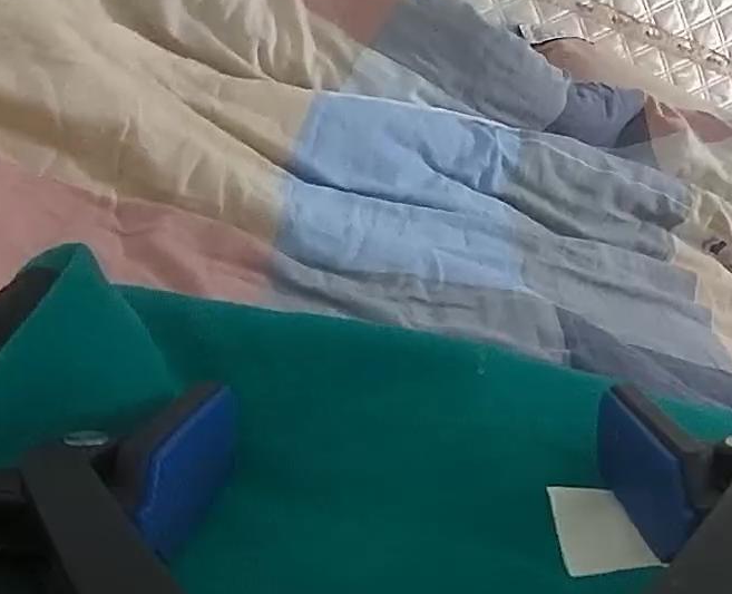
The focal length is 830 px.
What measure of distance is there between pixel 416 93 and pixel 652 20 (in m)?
0.571

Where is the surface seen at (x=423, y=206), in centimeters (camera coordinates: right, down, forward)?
(3.9, -6.0, 55.8)

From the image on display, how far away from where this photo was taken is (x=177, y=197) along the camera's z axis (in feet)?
1.457

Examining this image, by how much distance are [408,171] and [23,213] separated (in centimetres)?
28.0

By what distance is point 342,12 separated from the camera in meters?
0.630

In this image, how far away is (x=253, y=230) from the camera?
0.449 metres

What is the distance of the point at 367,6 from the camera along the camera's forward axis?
63.1 cm

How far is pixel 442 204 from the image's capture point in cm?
56.8

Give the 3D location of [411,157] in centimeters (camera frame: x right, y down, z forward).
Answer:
(3.2, -9.8, 58.2)

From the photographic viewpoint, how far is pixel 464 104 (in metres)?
0.626

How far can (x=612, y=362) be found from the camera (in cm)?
44.3

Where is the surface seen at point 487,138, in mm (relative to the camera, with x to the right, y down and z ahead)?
(91, -119, 621)

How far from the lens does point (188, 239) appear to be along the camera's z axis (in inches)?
16.58

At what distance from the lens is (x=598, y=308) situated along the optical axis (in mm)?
528

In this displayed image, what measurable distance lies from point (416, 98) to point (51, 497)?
557mm
